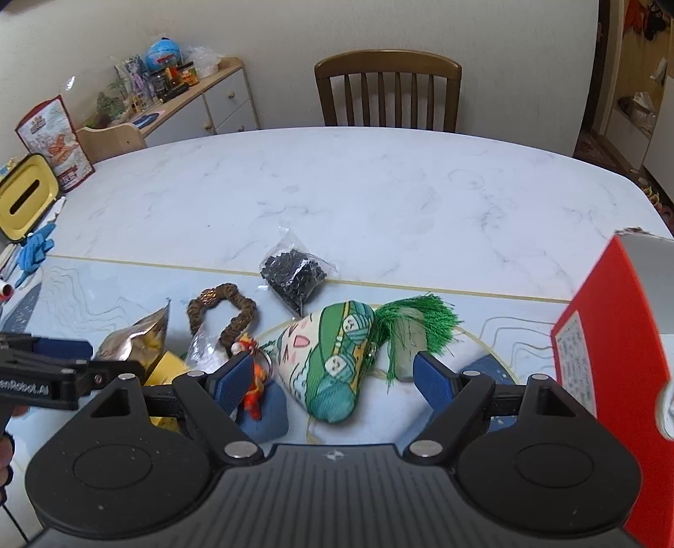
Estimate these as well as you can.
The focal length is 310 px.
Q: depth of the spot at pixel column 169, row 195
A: 403 millimeters
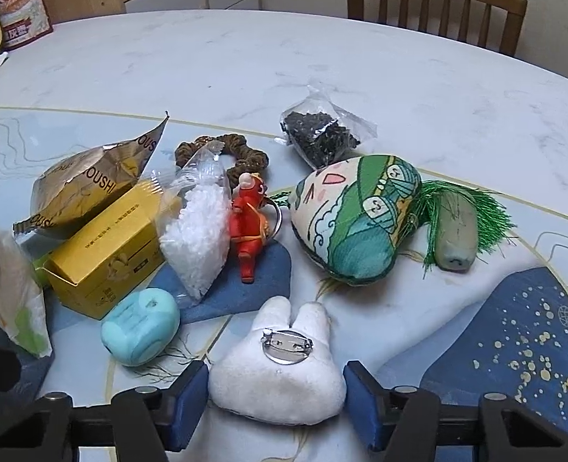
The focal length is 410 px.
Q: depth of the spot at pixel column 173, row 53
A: 440 millimeters
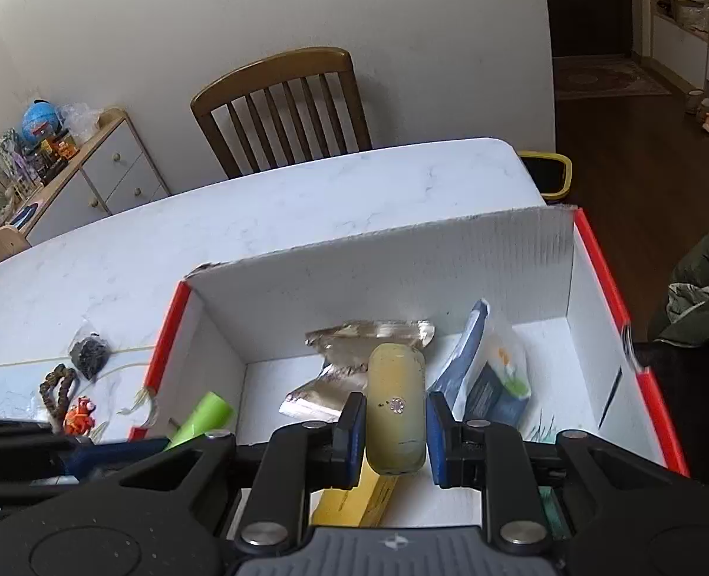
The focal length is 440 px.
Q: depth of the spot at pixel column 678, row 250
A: 1189 millimeters
